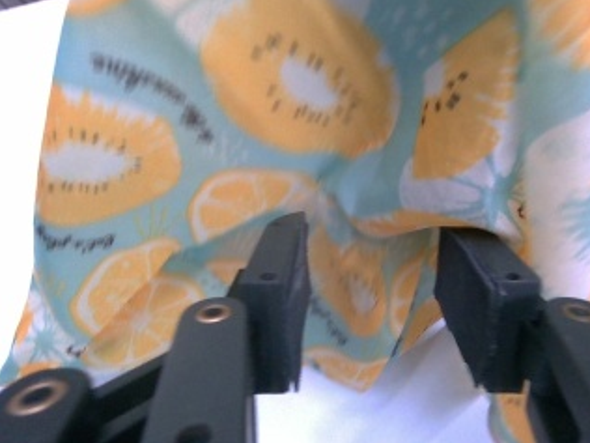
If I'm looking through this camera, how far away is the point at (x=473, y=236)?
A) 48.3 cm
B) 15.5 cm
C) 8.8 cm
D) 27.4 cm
C) 8.8 cm
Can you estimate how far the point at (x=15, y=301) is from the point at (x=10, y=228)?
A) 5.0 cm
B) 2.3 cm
A) 5.0 cm
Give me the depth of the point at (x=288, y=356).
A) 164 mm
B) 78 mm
B) 78 mm
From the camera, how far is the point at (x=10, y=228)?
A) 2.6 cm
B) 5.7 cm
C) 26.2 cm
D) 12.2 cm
C) 26.2 cm
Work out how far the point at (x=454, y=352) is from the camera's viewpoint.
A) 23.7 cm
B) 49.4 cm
A) 23.7 cm
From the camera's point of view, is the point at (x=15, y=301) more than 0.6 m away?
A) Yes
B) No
B) No
